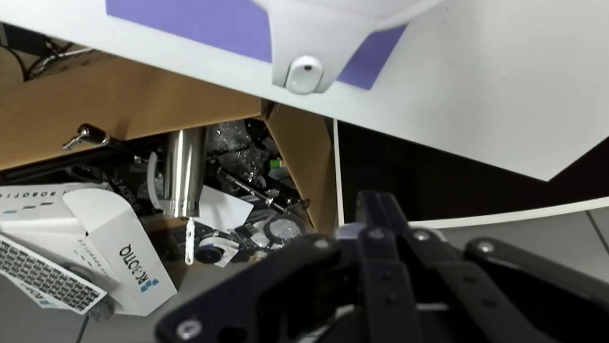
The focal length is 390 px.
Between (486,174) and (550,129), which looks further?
(486,174)

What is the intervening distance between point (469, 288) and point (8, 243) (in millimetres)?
1058

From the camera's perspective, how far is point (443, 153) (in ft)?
3.54

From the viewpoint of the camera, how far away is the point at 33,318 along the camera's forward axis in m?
1.26

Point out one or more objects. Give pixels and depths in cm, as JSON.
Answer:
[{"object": "kettle handle", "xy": [317, 39], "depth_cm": 17.9}, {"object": "oval white button", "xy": [305, 77], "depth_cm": 20.2}]

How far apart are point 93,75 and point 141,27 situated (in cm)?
71.5

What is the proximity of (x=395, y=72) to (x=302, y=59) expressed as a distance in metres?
0.23

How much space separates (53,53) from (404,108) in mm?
1189

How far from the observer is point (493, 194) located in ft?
3.23

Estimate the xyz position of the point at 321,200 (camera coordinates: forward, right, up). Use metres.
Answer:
(1.068, 0.045, -0.078)

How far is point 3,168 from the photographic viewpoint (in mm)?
858

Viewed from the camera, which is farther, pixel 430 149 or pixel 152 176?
pixel 430 149

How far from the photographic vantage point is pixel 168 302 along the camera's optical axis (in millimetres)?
1182

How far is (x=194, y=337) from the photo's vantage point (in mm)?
83

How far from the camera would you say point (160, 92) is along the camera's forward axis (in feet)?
2.80

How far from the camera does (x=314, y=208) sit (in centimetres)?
101.6

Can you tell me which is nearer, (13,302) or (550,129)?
(550,129)

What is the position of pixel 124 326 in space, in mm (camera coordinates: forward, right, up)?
(1164, -534, -461)
